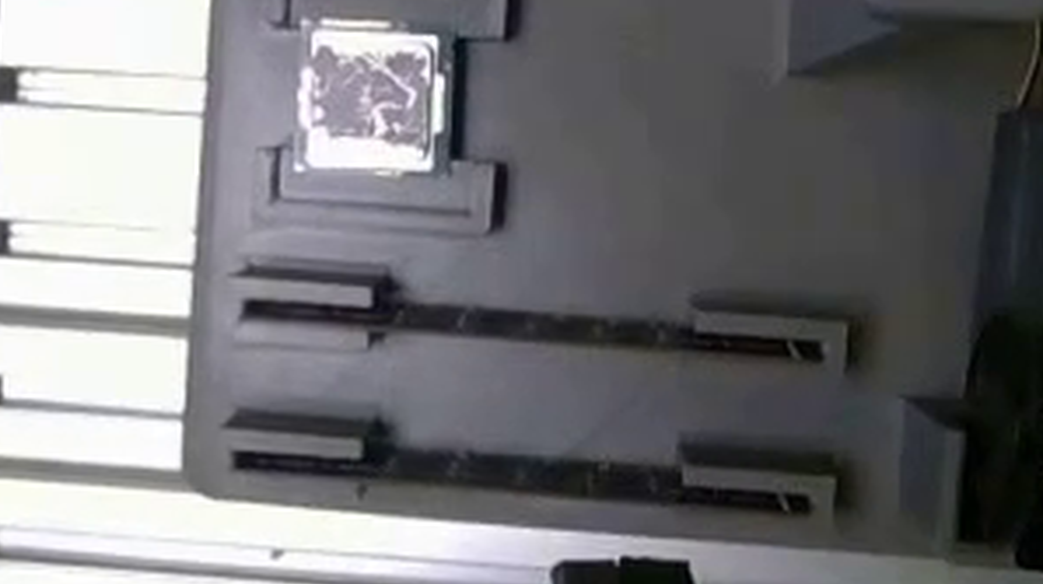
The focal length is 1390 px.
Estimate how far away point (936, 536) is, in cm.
31.3
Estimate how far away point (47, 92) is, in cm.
35.9
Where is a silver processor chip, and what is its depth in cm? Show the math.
Position in the image: (372, 78)
Edges: (297, 95), (451, 103)
Span in pixels = √((451 - 297)² + (103 - 95)²) = 154 px
Actual span ≈ 3.7 cm
Distance from the camera = focal length · actual span / span in pixels = 1390 · 3.7 / 154 = 33.4 cm
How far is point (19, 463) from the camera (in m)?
0.360
